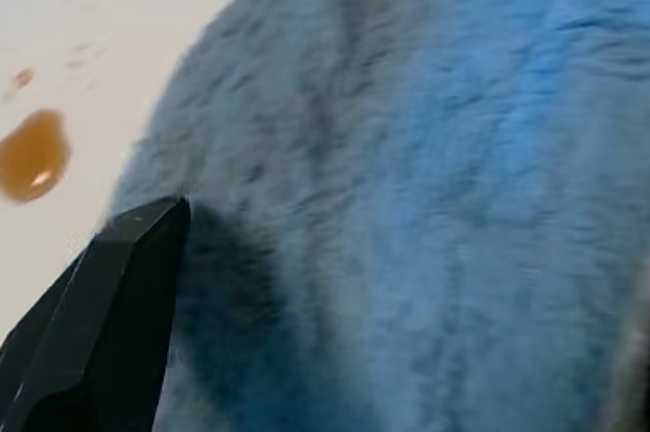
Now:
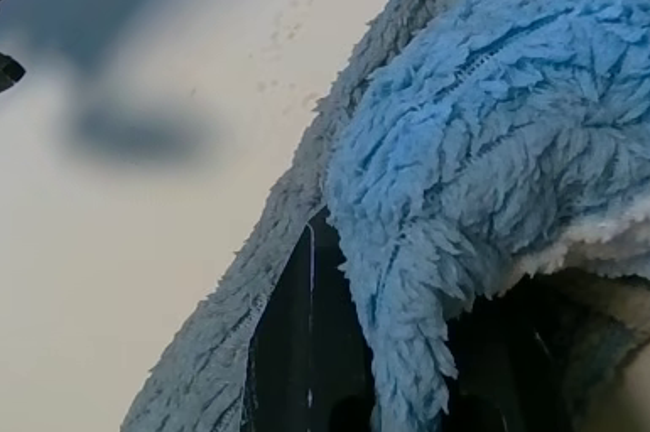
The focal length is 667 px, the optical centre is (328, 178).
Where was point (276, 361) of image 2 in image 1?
on the gripper
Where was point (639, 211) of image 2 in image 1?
moved
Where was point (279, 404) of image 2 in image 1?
on the gripper
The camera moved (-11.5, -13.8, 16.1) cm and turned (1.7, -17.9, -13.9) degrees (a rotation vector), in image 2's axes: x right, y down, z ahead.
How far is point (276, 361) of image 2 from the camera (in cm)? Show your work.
Same point in image 1: it moves with the camera, so can't triangulate
Estimated depth ~ 8.2 cm
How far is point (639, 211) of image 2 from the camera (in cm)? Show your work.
Same point in image 1: it moved, so can't triangulate
Estimated depth ~ 8.6 cm
